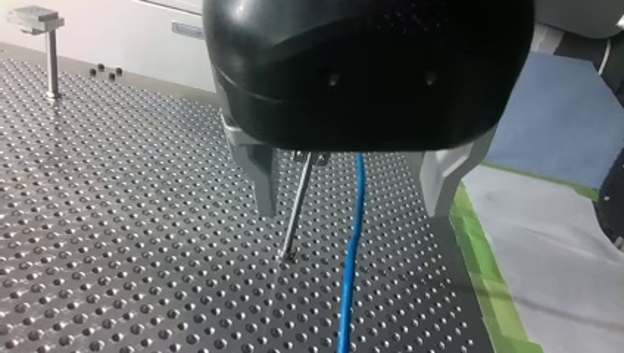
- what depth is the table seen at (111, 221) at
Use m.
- 0.417 m
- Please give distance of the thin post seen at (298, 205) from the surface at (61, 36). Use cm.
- 108.3 cm
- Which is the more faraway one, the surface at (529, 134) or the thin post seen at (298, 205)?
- the surface at (529, 134)
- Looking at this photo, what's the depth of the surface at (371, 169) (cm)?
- 65.5 cm
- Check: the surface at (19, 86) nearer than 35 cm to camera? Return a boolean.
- false
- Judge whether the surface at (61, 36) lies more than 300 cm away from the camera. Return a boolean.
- false
